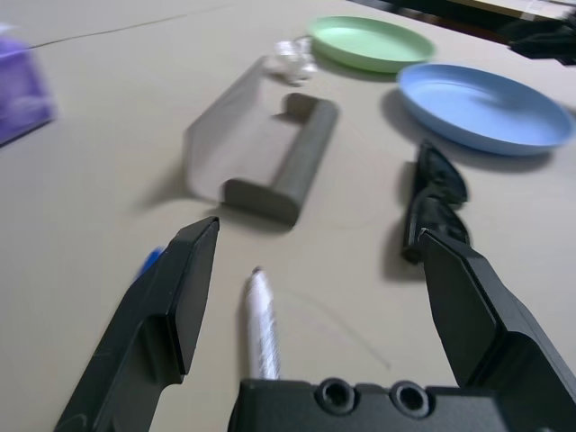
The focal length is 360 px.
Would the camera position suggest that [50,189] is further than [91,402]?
Yes

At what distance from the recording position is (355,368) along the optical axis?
0.603ft

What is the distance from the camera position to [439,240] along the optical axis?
11.3 centimetres

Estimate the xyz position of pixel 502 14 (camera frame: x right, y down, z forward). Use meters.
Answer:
(0.573, -0.544, 0.932)

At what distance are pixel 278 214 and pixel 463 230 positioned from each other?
13.5cm

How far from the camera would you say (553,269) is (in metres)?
0.26

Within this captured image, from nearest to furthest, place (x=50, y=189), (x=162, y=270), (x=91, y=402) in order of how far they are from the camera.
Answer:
(x=91, y=402) < (x=162, y=270) < (x=50, y=189)

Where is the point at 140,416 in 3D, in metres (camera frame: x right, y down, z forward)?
(-0.031, 0.042, 0.075)

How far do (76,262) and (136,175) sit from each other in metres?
0.09

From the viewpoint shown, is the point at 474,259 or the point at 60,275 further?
the point at 60,275

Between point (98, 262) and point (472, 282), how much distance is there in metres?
0.20

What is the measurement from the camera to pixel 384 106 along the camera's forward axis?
40.9 cm

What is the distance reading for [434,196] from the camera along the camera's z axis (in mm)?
267

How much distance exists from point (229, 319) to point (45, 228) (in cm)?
13.6

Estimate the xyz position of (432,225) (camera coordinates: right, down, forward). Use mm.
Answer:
(102, 4, 249)

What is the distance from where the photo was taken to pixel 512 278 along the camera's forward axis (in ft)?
0.80

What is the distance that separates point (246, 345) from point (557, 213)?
0.29m

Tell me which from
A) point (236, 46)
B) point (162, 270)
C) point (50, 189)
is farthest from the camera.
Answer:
point (236, 46)

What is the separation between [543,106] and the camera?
1.382 feet

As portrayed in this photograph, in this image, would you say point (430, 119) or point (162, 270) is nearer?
point (162, 270)

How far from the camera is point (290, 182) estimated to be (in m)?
0.25

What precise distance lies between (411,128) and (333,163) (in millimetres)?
123

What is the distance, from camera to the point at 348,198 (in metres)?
0.28
